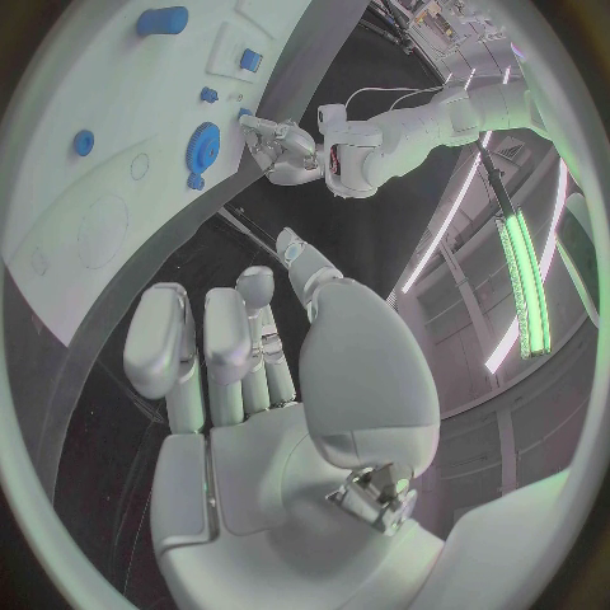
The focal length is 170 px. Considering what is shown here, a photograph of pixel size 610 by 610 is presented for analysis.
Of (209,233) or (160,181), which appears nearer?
(160,181)

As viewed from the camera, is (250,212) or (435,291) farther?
(435,291)

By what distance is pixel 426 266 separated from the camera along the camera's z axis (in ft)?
7.097

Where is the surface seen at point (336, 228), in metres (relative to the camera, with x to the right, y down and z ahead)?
(0.246, -0.404, 1.069)

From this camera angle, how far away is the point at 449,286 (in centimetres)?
200.1

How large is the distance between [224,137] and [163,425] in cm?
74.3

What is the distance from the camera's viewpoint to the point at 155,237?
18.4 cm

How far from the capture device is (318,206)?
39.38 inches

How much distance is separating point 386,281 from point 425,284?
5.425 feet

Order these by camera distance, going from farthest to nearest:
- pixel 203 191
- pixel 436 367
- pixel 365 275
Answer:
pixel 436 367 > pixel 365 275 > pixel 203 191

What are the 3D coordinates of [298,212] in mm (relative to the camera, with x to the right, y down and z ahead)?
(-5, -465, 1022)

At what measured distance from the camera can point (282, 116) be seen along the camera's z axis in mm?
361

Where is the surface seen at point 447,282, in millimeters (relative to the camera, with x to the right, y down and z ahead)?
(2283, -269, 2027)

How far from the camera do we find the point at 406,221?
1.008m

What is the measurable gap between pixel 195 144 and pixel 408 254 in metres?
1.375

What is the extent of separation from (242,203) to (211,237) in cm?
35.0

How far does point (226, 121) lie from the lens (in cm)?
19.0

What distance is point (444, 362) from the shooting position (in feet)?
6.301

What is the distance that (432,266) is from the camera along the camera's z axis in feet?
7.109

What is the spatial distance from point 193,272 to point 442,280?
10.052ft

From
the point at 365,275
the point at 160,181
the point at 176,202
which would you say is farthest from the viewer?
the point at 365,275

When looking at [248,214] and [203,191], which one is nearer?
[203,191]

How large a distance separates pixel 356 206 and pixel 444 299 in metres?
2.168
